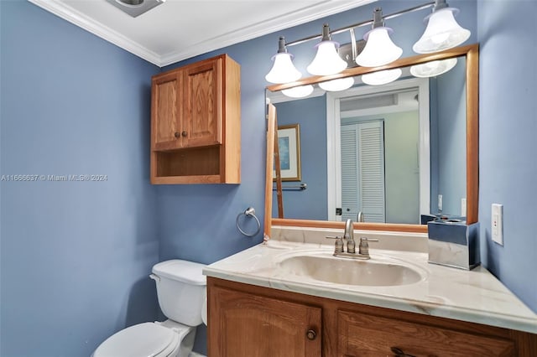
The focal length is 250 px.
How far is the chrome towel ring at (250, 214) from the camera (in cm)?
166.7
